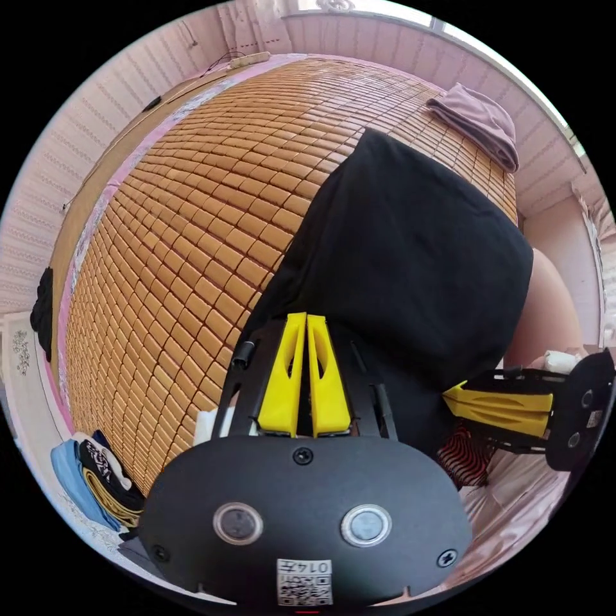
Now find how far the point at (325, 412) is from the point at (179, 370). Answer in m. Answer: Straight line: 0.243 m.
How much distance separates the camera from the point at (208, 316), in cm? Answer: It's about 21.1 cm away.
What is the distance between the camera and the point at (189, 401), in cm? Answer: Estimated at 20.3 cm.
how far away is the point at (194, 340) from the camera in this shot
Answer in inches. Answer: Maybe 8.3 in.
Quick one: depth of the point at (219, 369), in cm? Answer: 20.4 cm, roughly.
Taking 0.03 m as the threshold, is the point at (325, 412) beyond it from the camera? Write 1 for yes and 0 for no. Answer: 1
